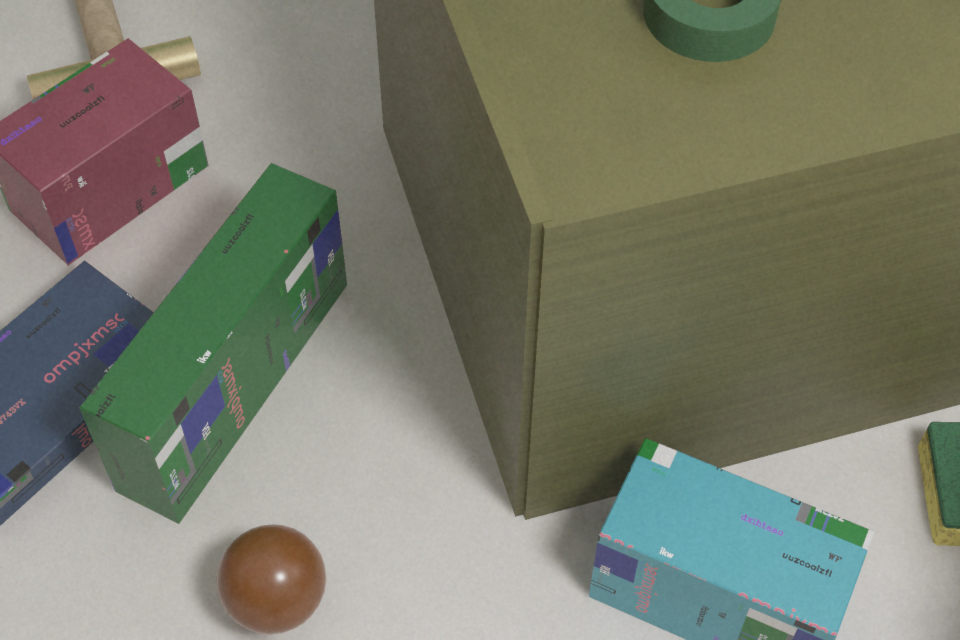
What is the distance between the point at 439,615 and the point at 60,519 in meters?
0.219

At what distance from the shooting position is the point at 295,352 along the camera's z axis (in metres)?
0.886

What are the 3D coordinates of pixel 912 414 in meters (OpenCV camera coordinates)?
(0.251, 0.055, 0.867)

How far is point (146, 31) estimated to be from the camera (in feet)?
3.415

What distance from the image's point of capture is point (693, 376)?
75.2 centimetres

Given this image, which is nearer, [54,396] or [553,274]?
[553,274]

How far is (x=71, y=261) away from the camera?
36.50 inches

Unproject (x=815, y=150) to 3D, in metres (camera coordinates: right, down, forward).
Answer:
(0.143, -0.072, 0.635)

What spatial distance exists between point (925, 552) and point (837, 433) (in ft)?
0.271

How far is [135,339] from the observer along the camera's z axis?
785 mm

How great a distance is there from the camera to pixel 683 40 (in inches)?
25.91

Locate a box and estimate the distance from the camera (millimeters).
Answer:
(219, 343), 784 millimeters

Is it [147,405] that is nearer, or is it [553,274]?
[553,274]

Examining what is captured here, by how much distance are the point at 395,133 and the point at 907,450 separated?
0.365 m

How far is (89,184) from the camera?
35.25 inches

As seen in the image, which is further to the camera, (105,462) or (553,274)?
(105,462)

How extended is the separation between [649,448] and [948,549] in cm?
18.9

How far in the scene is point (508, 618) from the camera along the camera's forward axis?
80.0 cm
